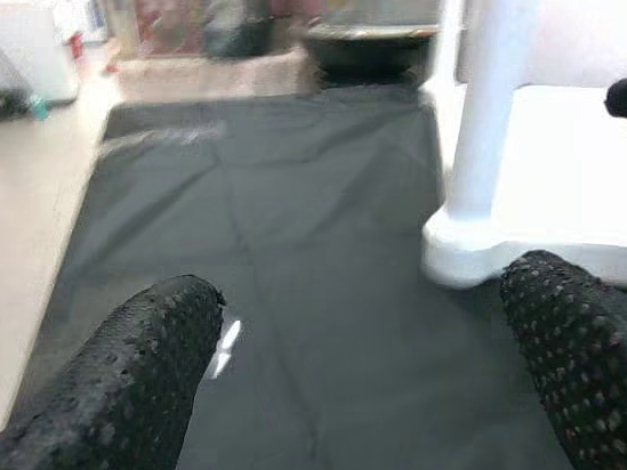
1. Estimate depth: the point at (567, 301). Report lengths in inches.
3.0 in
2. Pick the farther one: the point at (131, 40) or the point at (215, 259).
the point at (131, 40)
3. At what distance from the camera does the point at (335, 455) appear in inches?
8.2 in
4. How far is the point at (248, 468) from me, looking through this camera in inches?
8.0 in
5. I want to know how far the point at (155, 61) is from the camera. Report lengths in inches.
46.2 in
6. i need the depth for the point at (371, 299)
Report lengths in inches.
12.2 in
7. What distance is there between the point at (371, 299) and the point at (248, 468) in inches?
5.5 in
